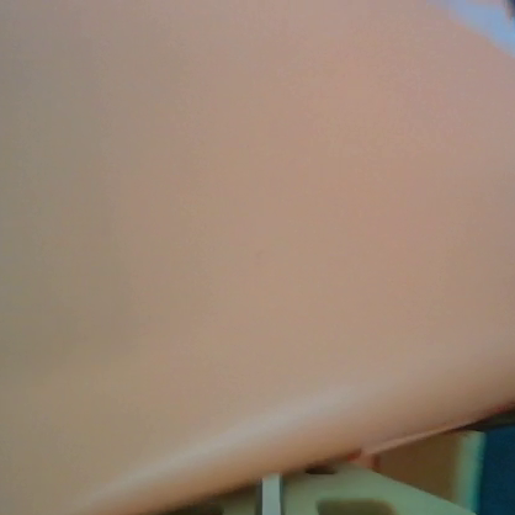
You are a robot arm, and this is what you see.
Move the jaws to point at the paper at [244, 247]: how far each way? I need it in centimeters. No need to be exact.
Answer: Left 0 centimeters, then up 4 centimeters.
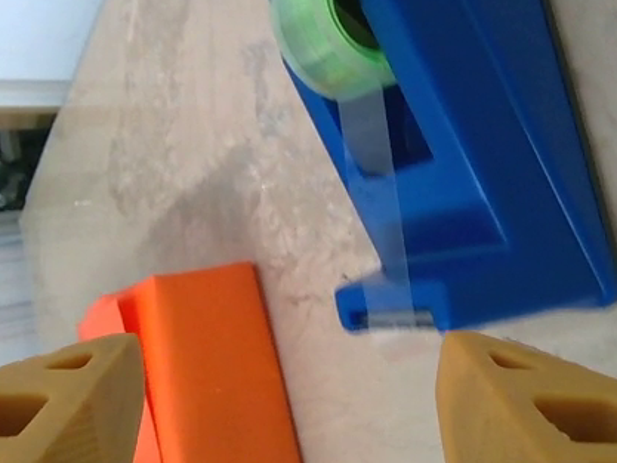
Move the jaws to point at the green roll at [329, 19]: how far each way? I need it in centimeters. No need to be exact.
Answer: Right 1 centimeter, then up 3 centimeters.
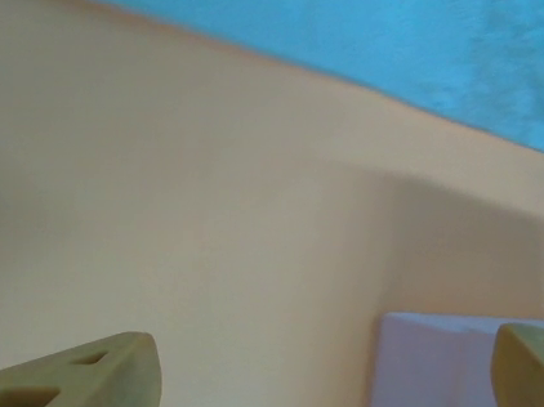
Move the jaws to point at the box at [438, 401]: how far each way? I need it in centimeters. No need to be exact.
Answer: Right 4 centimeters, then down 6 centimeters.
